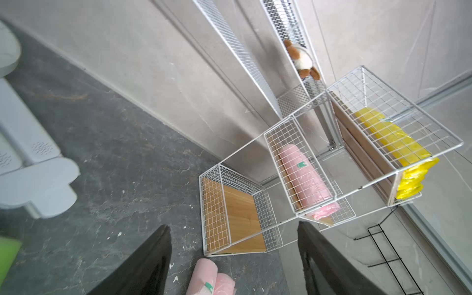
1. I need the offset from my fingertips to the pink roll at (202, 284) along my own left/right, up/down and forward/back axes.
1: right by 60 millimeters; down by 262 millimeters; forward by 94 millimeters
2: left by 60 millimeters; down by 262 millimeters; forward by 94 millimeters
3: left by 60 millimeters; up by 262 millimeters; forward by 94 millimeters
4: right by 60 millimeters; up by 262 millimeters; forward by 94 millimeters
2
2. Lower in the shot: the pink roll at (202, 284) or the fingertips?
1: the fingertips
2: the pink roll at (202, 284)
2
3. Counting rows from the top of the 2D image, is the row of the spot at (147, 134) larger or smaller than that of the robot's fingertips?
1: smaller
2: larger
1
